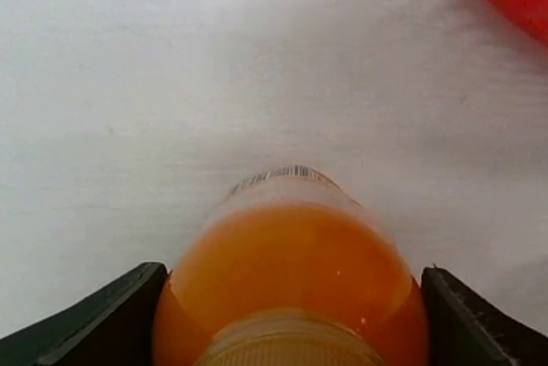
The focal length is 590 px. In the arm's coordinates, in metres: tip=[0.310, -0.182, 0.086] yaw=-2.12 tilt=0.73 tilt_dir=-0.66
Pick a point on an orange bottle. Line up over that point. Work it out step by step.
Orange bottle: pixel (292, 335)
Spot straight below the gripper: (292, 280)
Gap right in the picture: about -0.003 m
Gap up in the picture: about 0.009 m, after correcting for the viewing angle (in raw pixels, the point is below the landing spot)
Picture right, in the arm's axes = (cos(yaw), sin(yaw)) = (cos(-2.12), sin(-2.12)) = (-0.522, -0.853)
Picture up, in the arm's axes = (-sin(yaw), cos(yaw)) = (0.853, -0.522)
Move = gap right * picture right + gap up * picture up = -0.003 * (-0.522, -0.853) + 0.009 * (0.853, -0.522) = (0.009, -0.002) m
New position = tip + move = (0.310, -0.182) + (0.009, -0.002) = (0.319, -0.184) m
Length of the move = sqrt(0.009^2 + (-0.002)^2) = 0.009 m
Lined up already (within 0.02 m)? 0.009 < 0.02, so yes
